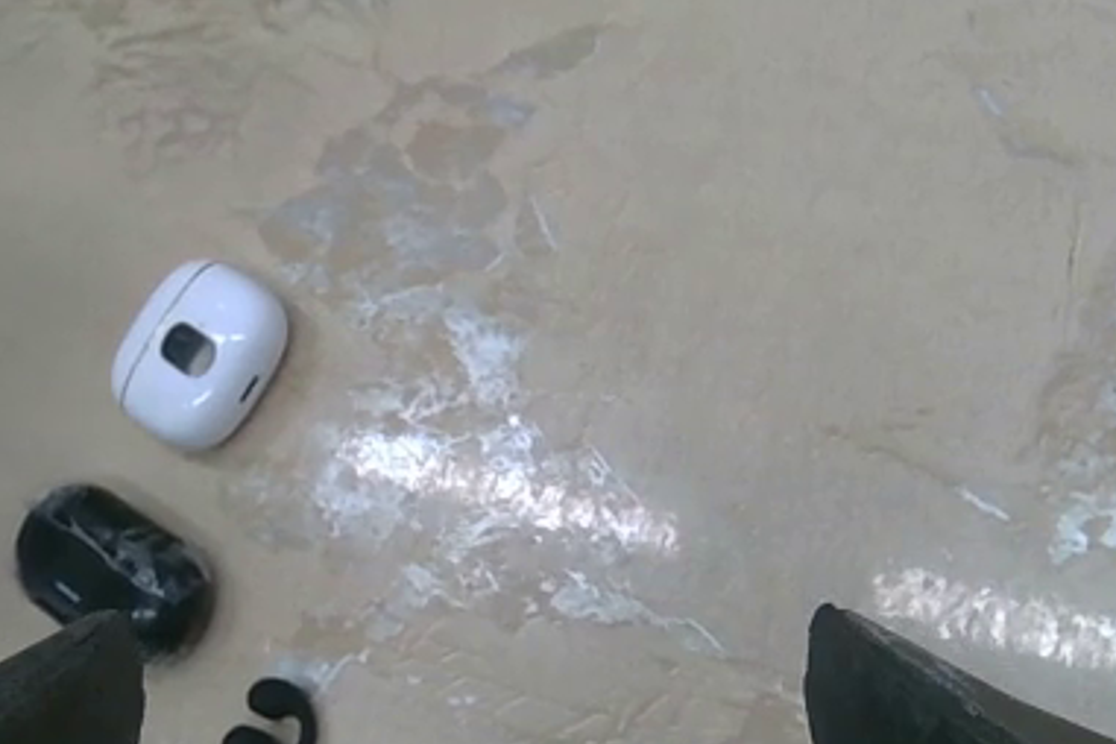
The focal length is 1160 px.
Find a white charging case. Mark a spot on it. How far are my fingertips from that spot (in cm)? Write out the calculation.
Where the fingertips would meet: at (469, 637), depth ≈ 14.9 cm
White charging case: at (200, 355), depth ≈ 32.1 cm
Ahead = object depth − fingertip depth = 32.1 − 14.9 = 17.2 cm
Right of the fingertips ≈ -7.6 cm
Down from the fingertips ≈ -5.7 cm
Distance = √(ahead² + right² + down²) = √(17.2² + (-7.6)² + (-5.7)²) = 19.6 cm
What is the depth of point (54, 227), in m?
0.39
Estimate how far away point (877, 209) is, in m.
0.28
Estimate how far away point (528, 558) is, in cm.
29.4
